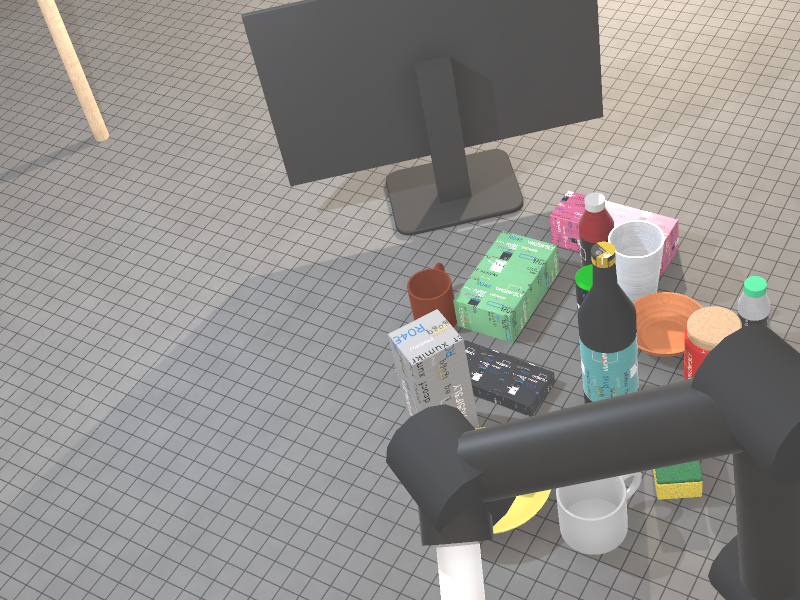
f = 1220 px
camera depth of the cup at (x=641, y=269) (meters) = 1.79
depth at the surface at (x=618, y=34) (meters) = 2.36
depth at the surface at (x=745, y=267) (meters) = 1.87
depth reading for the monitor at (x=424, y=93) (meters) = 1.91
